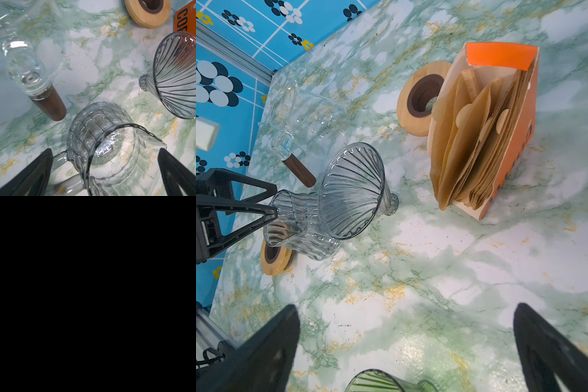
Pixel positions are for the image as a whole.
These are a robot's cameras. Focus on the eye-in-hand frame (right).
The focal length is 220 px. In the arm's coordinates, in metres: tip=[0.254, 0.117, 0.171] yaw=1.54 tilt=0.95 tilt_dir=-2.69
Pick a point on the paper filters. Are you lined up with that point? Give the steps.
Paper filters: pixel (464, 153)
Where the gripper would land if lowered straight down: (489, 290)
Gap right in the picture: about 0.011 m (measured parallel to the ground, though from here the point appears left of the landing spot)
Gap up in the picture: about 0.109 m
Picture right, in the arm's axes = (cos(yaw), sin(yaw)) = (cos(1.54), sin(1.54)) = (0.031, 1.000)
Picture up, in the arm's axes = (-sin(yaw), cos(yaw)) = (-1.000, 0.031)
Move = gap right * picture right + gap up * picture up = 0.011 * (0.031, 1.000) + 0.109 * (-1.000, 0.031) = (-0.109, 0.014) m
Target = tip + move = (0.254, 0.117) + (-0.109, 0.014) = (0.145, 0.131) m
Length of the move = sqrt((-0.109)^2 + 0.014^2) = 0.110 m
Lined up (within 0.02 m)? 0.110 >= 0.02, so no
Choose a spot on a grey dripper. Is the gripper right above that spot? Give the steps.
Grey dripper: pixel (352, 189)
Where the gripper would land if lowered straight down: (489, 290)
Gap right in the picture: about -0.158 m
Gap up in the picture: about 0.119 m
Picture right, in the arm's axes = (cos(yaw), sin(yaw)) = (cos(1.54), sin(1.54)) = (0.031, 1.000)
Picture up, in the arm's axes = (-sin(yaw), cos(yaw)) = (-1.000, 0.031)
Move = gap right * picture right + gap up * picture up = -0.158 * (0.031, 1.000) + 0.119 * (-1.000, 0.031) = (-0.124, -0.154) m
Target = tip + move = (0.254, 0.117) + (-0.124, -0.154) = (0.130, -0.037) m
Length of the move = sqrt((-0.124)^2 + (-0.154)^2) = 0.198 m
Lined up (within 0.02 m)? 0.198 >= 0.02, so no
